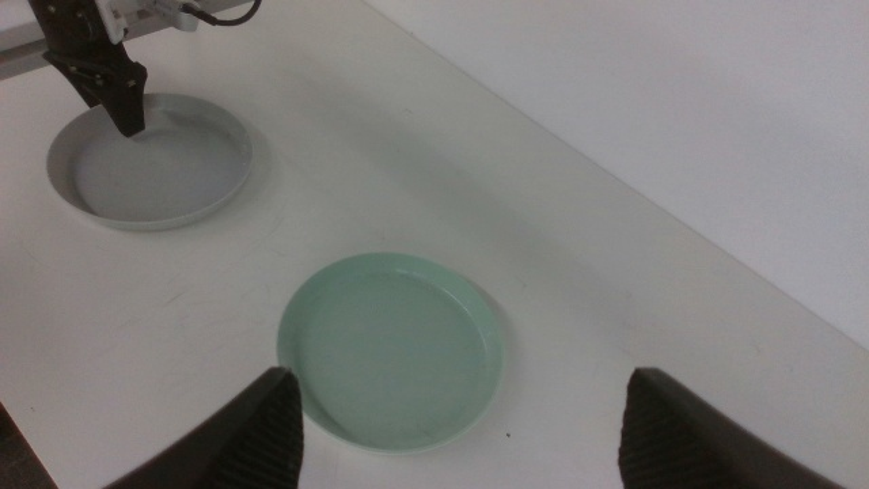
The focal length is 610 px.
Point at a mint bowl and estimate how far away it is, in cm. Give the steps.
Position in the image: (391, 349)
Opposite edges: (279, 324), (498, 379)
Apparent size = sqrt((498 - 279)**2 + (379 - 324)**2) = 226 px
Actual size ~ 18.7 cm
Depth = focal length * actual size / apparent size = 610 * 18.7 / 226 = 50.5 cm
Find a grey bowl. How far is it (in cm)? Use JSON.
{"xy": [150, 162], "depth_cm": 62.3}
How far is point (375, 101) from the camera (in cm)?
71.4
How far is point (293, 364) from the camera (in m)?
0.499
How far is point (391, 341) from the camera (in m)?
0.528
